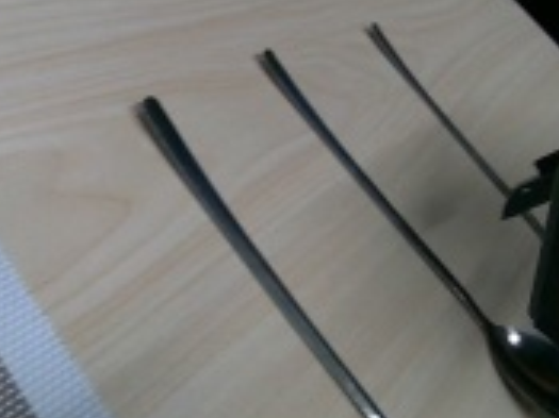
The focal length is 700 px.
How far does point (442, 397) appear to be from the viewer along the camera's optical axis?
9.49 inches

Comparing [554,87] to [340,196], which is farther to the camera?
[554,87]

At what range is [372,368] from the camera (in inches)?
8.89

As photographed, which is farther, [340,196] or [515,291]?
[515,291]

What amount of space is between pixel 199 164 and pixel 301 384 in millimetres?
74

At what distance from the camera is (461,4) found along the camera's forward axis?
1.545 feet

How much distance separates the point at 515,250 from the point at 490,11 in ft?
0.779

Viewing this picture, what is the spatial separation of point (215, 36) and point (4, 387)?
16.8 centimetres

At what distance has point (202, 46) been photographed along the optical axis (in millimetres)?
260

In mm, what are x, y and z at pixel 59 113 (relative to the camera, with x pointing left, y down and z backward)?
(65, -28, -196)

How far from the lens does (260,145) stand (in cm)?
25.0

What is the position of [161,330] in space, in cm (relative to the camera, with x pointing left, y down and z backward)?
(3.1, 3.1, -18.0)

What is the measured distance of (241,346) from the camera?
0.196 metres

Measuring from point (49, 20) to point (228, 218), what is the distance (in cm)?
8.6

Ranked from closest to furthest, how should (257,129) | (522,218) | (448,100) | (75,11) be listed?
(75,11) < (257,129) < (522,218) < (448,100)

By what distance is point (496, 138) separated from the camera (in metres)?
0.383

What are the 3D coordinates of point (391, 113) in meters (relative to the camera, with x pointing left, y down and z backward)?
(-0.050, -0.044, -0.327)

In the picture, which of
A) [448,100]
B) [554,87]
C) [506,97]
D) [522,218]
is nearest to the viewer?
[522,218]

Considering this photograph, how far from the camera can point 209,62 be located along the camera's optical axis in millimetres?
257

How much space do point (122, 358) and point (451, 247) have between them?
16.6cm

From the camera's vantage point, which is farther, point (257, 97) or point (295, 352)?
point (257, 97)

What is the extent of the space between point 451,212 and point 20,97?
7.58 inches

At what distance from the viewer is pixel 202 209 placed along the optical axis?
0.214 meters
